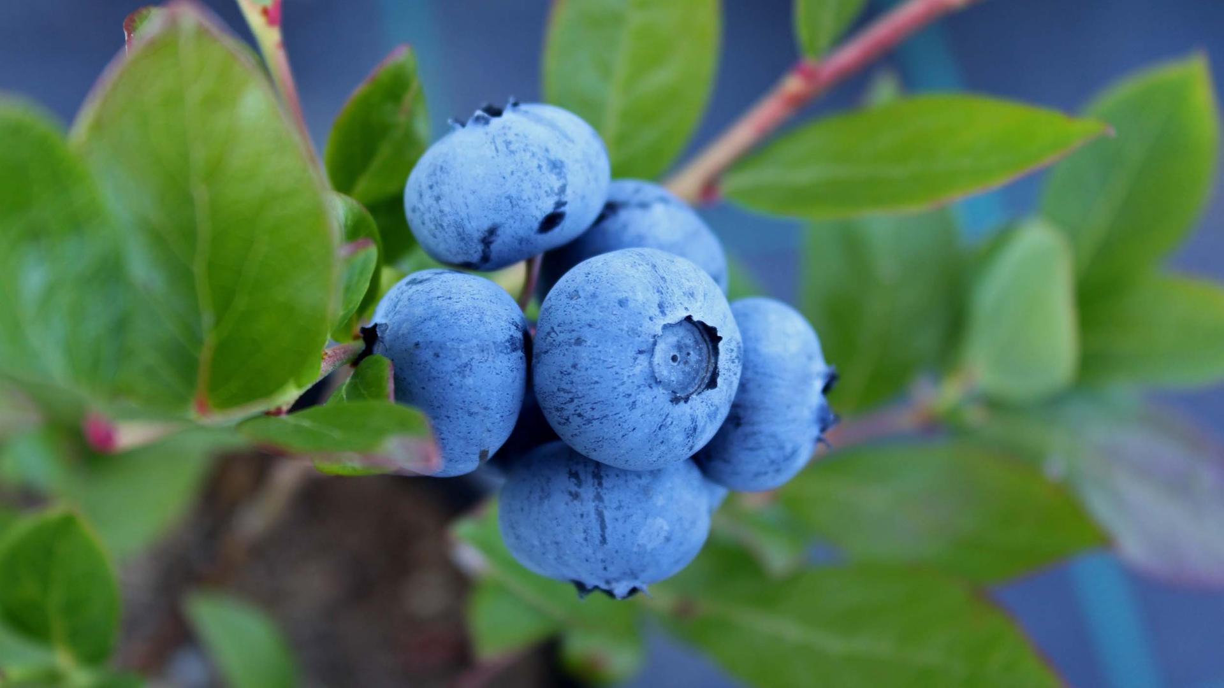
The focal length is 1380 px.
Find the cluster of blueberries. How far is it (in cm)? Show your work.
Position in the image: (591, 351)
Endpoints: (437, 142), (709, 528)
Apparent size = √((709 - 437)² + (528 - 142)²) = 472 px
Physical size ≈ 3.2 cm
Distance from the camera = focal length · physical size / apparent size = 1380 · 3.2 / 472 = 9.4 cm
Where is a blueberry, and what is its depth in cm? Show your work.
Position in the image: (635, 359)
Endpoints: (635, 249), (638, 469)
Apparent size = √((638 - 635)² + (469 - 249)²) = 220 px
Physical size ≈ 1.4 cm
Distance from the camera = focal length · physical size / apparent size = 1380 · 1.4 / 220 = 8.8 cm
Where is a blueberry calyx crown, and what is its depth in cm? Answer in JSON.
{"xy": [687, 358], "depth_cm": 9.0}
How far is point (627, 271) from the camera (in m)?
0.090
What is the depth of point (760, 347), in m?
0.100
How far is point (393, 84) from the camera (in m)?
0.108
